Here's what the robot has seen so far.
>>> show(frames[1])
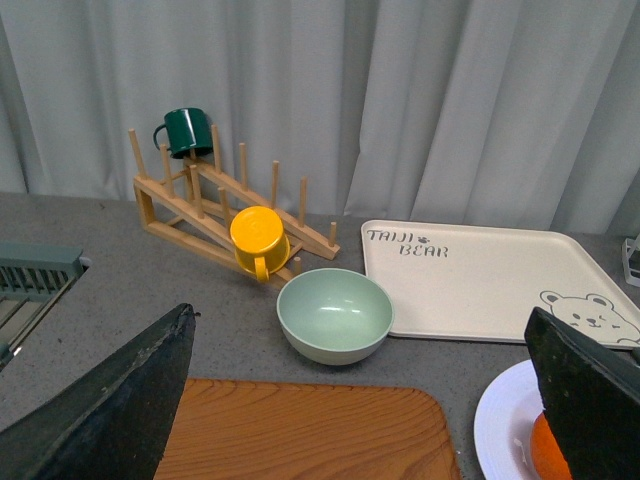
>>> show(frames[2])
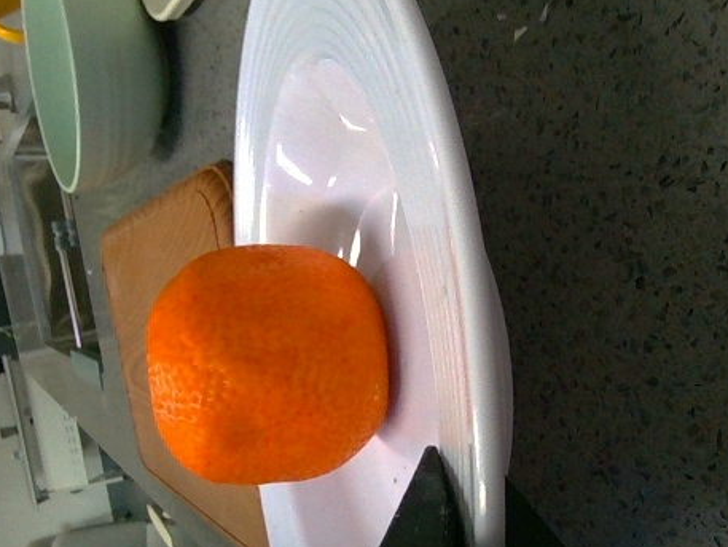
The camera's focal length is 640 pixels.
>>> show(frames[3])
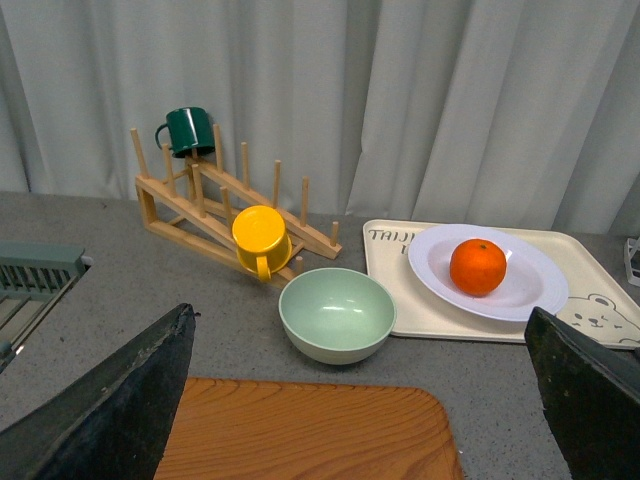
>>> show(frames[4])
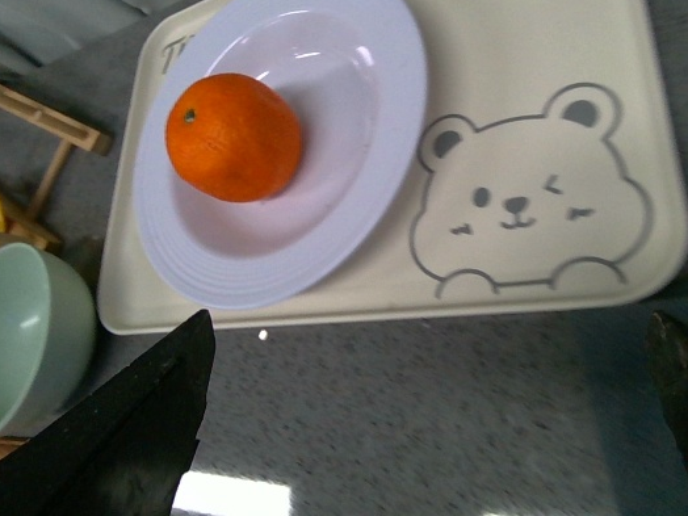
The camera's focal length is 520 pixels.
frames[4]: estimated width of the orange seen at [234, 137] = 3.1 inches
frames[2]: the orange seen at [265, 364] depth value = 5.9 inches
